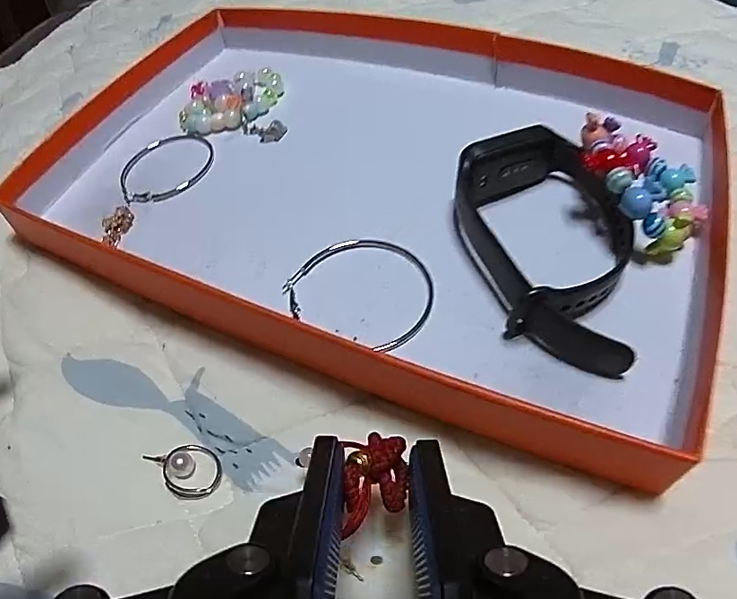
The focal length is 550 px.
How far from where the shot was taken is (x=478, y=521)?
0.092m

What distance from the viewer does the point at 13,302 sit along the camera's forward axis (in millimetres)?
211

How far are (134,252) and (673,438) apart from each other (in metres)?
0.213

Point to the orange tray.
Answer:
(548,400)

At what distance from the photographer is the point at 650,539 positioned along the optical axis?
12.3 cm

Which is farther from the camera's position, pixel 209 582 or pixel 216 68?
pixel 216 68

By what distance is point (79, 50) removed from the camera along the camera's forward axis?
0.407 m

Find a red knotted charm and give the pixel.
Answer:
[373,466]

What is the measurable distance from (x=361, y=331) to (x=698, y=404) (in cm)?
10.7

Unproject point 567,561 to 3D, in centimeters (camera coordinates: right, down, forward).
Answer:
(5.2, 6.8, 12.5)

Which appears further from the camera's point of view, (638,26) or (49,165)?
(638,26)

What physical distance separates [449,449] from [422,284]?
0.061 metres

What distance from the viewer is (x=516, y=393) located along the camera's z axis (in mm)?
159

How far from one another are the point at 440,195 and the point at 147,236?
125mm

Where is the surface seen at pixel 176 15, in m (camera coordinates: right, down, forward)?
(-0.164, -0.243, 0.405)

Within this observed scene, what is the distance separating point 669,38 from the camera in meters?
0.286

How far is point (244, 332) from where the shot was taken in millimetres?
173

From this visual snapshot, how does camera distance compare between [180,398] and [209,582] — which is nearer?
[209,582]

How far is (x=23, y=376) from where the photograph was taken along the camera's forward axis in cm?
18.4

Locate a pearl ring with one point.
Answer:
[189, 469]
